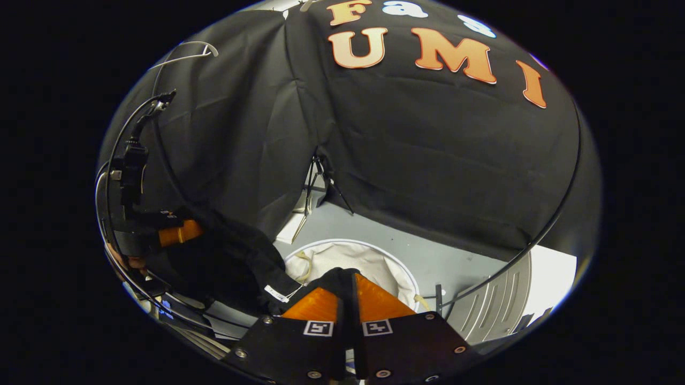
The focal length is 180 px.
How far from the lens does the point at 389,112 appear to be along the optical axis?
72.9 cm

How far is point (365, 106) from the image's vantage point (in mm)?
784

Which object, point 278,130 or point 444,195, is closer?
point 444,195

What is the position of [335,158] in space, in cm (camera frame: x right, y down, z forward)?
(-4.9, -26.7, 103.6)

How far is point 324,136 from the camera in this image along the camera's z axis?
1017 millimetres

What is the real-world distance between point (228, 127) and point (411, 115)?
0.97m

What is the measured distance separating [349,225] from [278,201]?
495mm

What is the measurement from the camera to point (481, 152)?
56.6cm

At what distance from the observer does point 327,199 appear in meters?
1.14

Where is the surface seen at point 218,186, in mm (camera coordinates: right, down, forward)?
(-735, -65, 813)

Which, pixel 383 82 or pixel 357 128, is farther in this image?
pixel 357 128

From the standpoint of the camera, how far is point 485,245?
0.73 metres

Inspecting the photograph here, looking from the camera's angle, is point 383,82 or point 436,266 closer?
point 383,82

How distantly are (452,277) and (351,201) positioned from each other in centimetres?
82.2

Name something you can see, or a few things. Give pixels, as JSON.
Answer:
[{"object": "black garment", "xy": [235, 267]}]

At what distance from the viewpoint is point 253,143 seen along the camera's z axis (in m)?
0.87

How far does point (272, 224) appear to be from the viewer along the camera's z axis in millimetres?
1068

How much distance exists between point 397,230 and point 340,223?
0.35 metres
